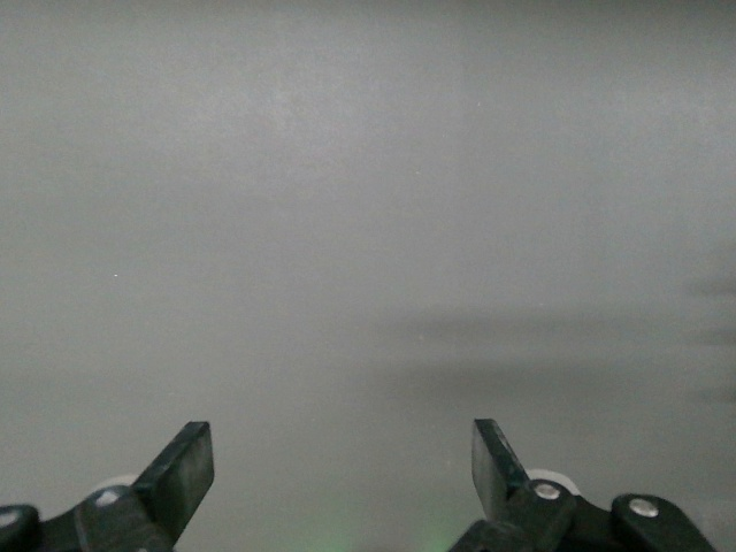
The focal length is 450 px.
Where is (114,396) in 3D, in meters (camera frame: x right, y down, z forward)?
(-0.342, 0.153, 0.589)

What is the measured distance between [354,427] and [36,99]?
1.837ft

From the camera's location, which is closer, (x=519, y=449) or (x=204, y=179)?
(x=204, y=179)

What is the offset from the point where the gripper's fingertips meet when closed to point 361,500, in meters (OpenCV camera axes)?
(-0.003, 0.241, 0.448)

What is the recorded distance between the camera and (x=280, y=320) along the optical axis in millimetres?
568

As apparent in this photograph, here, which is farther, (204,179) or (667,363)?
(667,363)

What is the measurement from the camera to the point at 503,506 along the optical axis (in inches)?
4.17

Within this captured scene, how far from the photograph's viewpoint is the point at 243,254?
1.818 ft

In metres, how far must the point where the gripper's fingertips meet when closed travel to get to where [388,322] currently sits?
0.40

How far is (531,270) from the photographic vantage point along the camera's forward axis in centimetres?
55.4

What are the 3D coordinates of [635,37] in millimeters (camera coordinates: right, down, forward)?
(302, -279, 505)

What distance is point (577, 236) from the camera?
546 millimetres

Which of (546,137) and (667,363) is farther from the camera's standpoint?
(667,363)

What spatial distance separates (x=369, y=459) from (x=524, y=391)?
226 mm

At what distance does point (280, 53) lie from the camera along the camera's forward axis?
1.681ft

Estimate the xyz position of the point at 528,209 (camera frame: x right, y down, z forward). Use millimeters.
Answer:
(191, -86, 541)

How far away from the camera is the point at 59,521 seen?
0.10 metres

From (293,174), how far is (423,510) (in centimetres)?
48.2

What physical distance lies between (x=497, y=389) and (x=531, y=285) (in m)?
0.14

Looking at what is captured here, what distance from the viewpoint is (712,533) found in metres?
0.61

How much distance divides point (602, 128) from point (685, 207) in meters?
0.14

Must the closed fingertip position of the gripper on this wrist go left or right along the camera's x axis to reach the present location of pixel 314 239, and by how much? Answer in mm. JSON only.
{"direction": "left", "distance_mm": 60}

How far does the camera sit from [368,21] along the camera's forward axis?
0.51 m

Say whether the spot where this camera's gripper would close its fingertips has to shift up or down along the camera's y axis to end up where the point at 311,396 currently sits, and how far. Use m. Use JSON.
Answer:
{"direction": "down", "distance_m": 0.089}

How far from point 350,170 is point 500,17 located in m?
0.24
